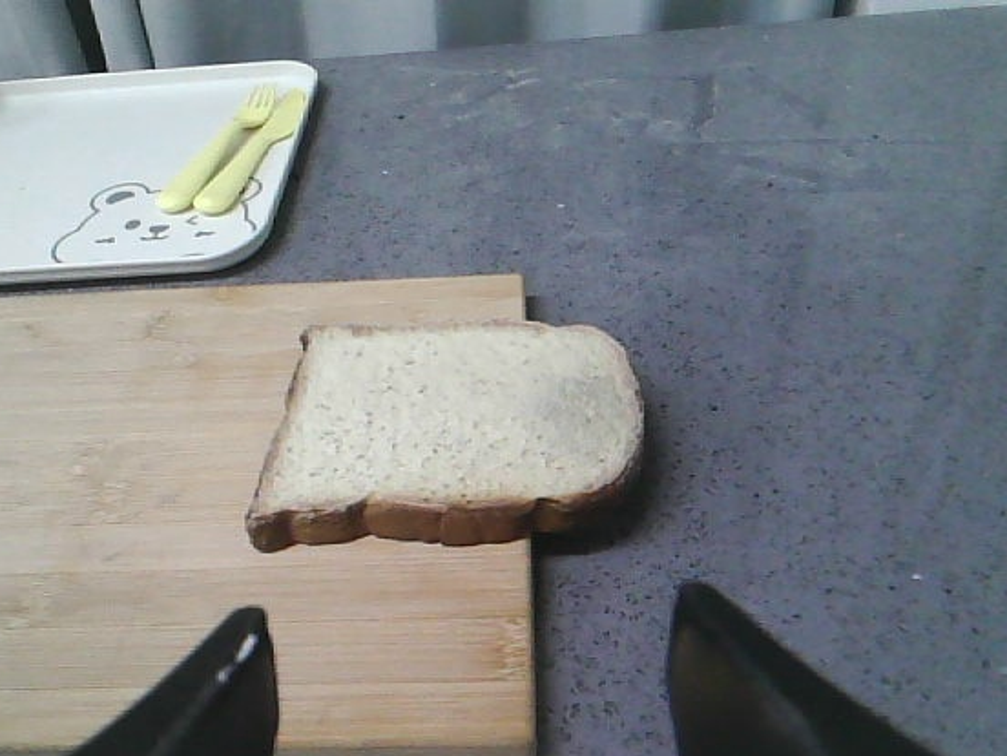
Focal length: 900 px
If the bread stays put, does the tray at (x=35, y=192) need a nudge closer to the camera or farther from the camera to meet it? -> closer
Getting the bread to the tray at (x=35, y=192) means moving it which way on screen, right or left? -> left
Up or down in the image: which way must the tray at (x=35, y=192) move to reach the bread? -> down
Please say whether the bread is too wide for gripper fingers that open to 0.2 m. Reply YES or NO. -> NO
